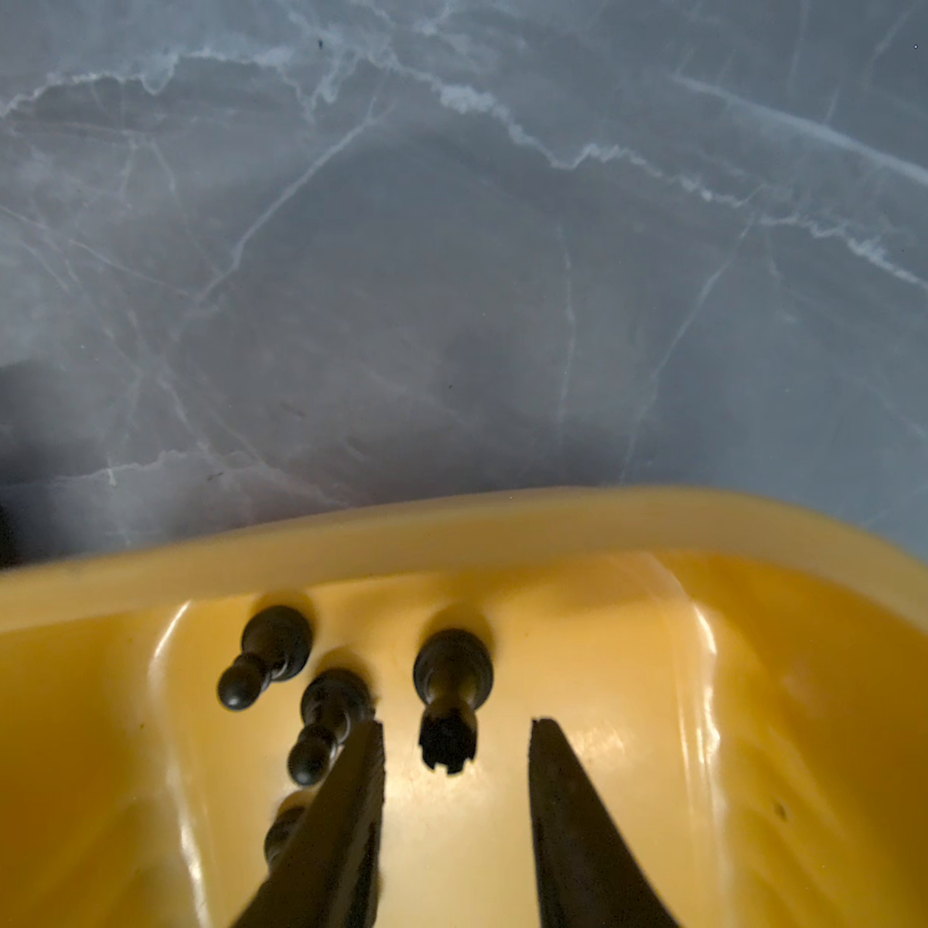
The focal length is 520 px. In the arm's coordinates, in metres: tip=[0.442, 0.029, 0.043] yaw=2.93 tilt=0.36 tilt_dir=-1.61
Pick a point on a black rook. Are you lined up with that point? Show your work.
Black rook: pixel (450, 690)
Where the gripper would land: (448, 746)
Gap right in the image ≈ -0.001 m
Gap up in the image ≈ 0.005 m
Image right, in the arm's axes = (cos(yaw), sin(yaw)) = (cos(2.93), sin(2.93)) = (-0.978, 0.210)
Image up, in the arm's axes = (-sin(yaw), cos(yaw)) = (-0.210, -0.978)
Move = gap right × image right + gap up × image up = -0.001 × (-0.978, 0.210) + 0.005 × (-0.210, -0.978) = (0.000, -0.005) m
Target = tip + move = (0.442, 0.029) + (0.000, -0.005) = (0.442, 0.024) m
Distance to move = √(0.000² + (-0.005)²) = 0.005 m
Lined up (within 0.02 m)? 0.005 < 0.02, so yes
